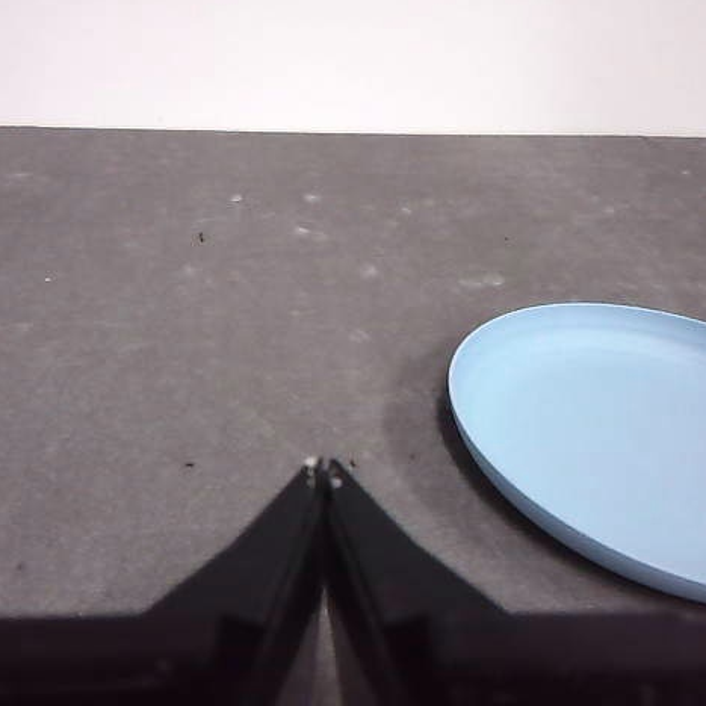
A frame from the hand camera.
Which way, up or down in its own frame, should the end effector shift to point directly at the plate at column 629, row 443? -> down
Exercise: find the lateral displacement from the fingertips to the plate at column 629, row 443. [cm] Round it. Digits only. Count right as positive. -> +14
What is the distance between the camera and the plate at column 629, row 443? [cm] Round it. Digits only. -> 32
